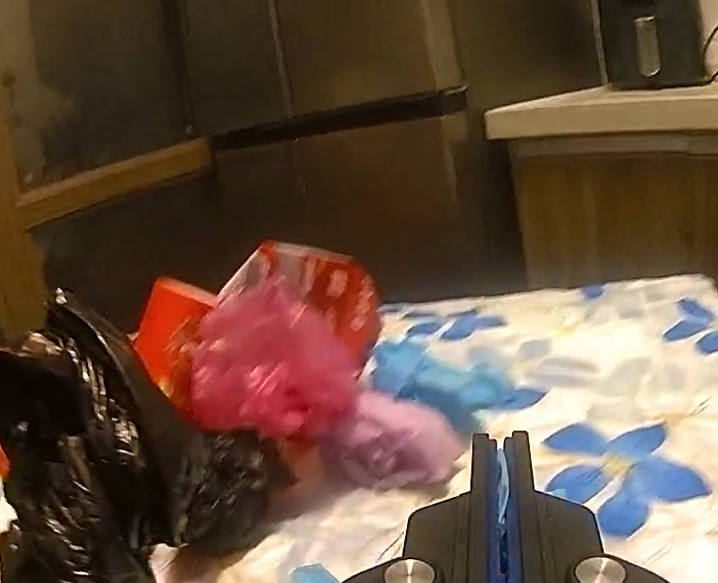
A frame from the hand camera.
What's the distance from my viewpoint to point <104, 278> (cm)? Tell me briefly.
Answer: 136.3 centimetres or so.
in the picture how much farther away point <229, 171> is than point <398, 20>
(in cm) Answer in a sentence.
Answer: My estimate is 48.4 centimetres.
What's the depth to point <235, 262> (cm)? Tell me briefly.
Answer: Close to 155.4 centimetres.
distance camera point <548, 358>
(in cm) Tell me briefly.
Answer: About 46.6 centimetres from the camera.
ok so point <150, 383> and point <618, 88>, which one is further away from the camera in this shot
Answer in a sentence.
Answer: Point <618, 88> sits farther back.
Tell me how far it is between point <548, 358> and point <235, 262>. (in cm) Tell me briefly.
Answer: Around 119.1 centimetres.
